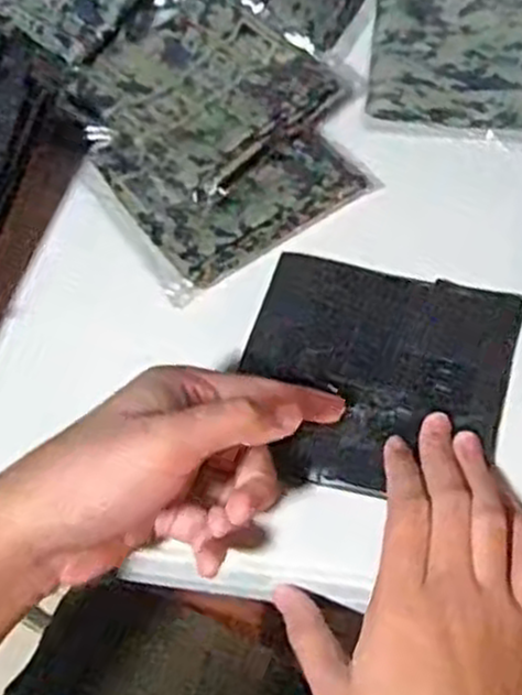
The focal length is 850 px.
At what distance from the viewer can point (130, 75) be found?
560 mm

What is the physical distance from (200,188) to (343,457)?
18.6cm

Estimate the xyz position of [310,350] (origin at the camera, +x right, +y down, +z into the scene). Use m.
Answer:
(0.027, 0.002, 0.462)

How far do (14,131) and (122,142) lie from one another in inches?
2.39

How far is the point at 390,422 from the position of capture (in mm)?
433

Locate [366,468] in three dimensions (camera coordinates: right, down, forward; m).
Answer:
(0.053, 0.061, 0.425)

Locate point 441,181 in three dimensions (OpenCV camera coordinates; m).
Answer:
(0.110, -0.101, 0.513)

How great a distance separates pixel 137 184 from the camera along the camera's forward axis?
1.704 feet

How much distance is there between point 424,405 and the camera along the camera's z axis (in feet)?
1.430

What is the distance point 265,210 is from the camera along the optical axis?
505 mm

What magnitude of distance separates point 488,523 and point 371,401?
0.091 metres

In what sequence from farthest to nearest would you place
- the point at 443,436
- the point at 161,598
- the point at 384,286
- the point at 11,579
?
the point at 161,598, the point at 384,286, the point at 443,436, the point at 11,579

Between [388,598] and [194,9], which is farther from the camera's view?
[194,9]

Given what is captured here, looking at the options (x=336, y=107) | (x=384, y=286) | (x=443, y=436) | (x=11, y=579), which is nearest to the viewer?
(x=11, y=579)

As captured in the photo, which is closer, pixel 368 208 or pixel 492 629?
pixel 492 629

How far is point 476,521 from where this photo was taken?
15.09 inches

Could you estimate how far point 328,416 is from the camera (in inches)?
17.04

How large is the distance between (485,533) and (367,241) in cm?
19.0

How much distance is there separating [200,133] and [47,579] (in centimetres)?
28.1

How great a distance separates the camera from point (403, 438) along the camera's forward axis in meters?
0.428

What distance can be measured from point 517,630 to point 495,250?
0.219m

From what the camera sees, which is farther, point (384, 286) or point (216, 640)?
point (216, 640)

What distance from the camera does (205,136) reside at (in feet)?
1.717
